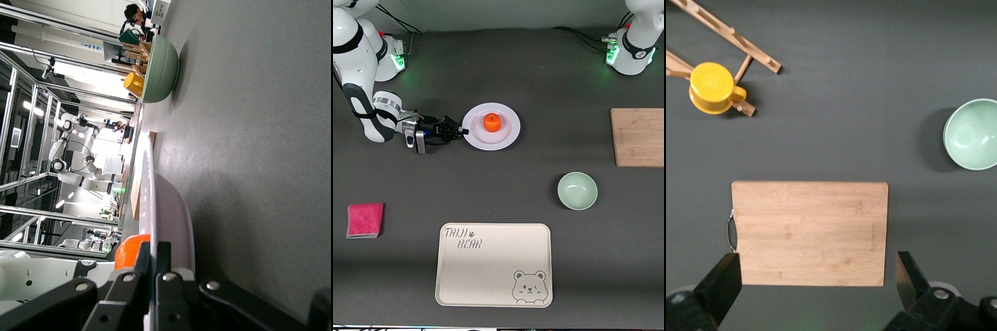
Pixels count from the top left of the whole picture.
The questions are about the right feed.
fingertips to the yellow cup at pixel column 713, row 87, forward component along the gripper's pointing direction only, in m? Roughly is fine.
0.29 m
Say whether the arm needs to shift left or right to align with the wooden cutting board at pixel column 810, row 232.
Left
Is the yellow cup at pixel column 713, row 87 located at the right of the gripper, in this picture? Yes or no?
No
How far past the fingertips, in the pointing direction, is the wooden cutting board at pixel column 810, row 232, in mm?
412 mm
